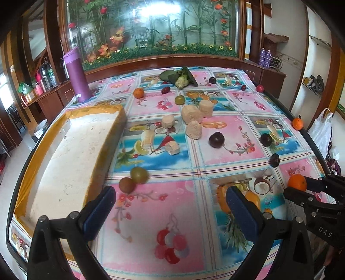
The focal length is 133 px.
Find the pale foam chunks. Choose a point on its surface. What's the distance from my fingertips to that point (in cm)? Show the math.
Where the fingertips would meet: at (170, 182), depth ~ 13.1 cm
Pale foam chunks: at (192, 114), depth ~ 24.2 cm
Ahead = object depth - fingertip depth = 24.2 - 13.1 = 11.1 cm
Right of the fingertips ~ 4.1 cm
Down from the fingertips ~ -9.9 cm
Distance = sqrt(ahead**2 + right**2 + down**2) = sqrt(11.1**2 + 4.1**2 + (-9.9)**2) = 15.4 cm
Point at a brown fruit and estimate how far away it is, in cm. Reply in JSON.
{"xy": [127, 184], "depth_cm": 16.3}
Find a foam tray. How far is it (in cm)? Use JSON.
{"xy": [71, 155], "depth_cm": 22.2}
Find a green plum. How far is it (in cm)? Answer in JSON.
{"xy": [139, 174], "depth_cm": 17.1}
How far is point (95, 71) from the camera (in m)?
0.98
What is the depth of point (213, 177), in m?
0.18
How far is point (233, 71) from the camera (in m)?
0.47
